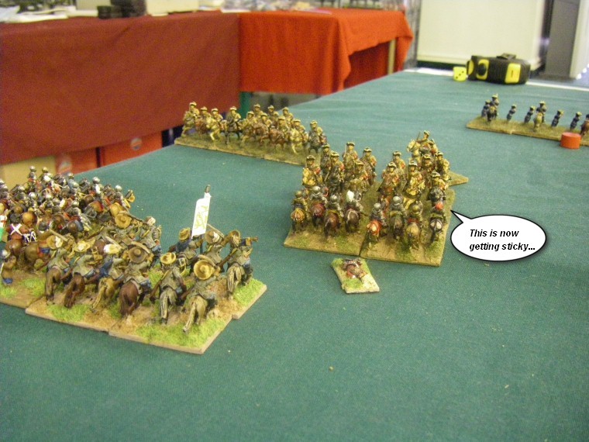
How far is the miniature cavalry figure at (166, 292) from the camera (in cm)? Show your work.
Edge pixels: (177, 256), (160, 322)
True size ≈ 2.7 cm
Size in pixels = √((177 − 160)² + (322 − 256)²) = 68 px
Focal length ≈ 650 px
Distance = focal length × true size ÷ size in pixels = 650 × 2.7 ÷ 68 = 25.8 cm
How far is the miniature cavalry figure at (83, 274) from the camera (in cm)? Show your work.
Edge pixels: (87, 241), (70, 308)
True size ≈ 2.9 cm
Size in pixels = √((87 − 70)² + (308 − 241)²) = 69 px
Distance = focal length × true size ÷ size in pixels = 650 × 2.9 ÷ 69 = 27.3 cm
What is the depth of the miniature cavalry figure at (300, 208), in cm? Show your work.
Edge pixels: (296, 191), (301, 231)
True size ≈ 2.1 cm
Size in pixels = √((301 − 296)² + (231 − 191)²) = 40 px
Distance = focal length × true size ÷ size in pixels = 650 × 2.1 ÷ 40 = 34.1 cm
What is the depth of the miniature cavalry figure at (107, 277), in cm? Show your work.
Edge pixels: (113, 242), (99, 310)
True size ≈ 2.9 cm
Size in pixels = √((113 − 99)² + (310 − 242)²) = 69 px
Distance = focal length × true size ÷ size in pixels = 650 × 2.9 ÷ 69 = 27.3 cm
